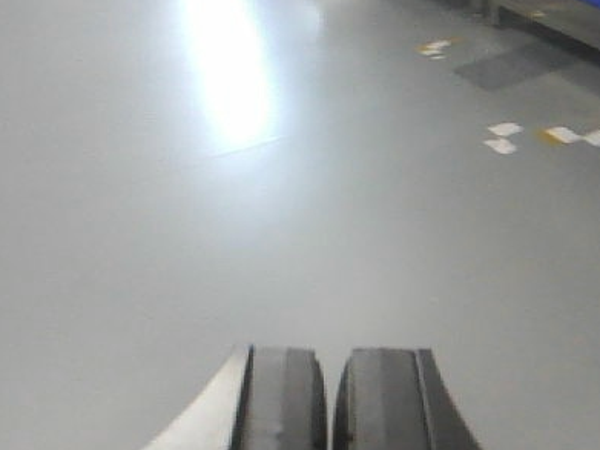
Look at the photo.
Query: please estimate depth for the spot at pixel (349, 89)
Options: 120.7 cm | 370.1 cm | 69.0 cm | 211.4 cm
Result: 211.4 cm
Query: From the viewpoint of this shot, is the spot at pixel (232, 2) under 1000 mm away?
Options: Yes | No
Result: No
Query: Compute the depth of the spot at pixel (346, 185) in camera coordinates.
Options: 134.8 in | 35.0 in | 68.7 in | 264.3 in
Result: 68.7 in
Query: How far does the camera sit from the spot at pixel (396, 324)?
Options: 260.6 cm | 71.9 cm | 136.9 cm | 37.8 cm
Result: 136.9 cm
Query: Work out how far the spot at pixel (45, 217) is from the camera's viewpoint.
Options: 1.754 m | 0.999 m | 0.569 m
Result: 1.754 m
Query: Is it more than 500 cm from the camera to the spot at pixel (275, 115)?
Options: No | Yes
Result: No
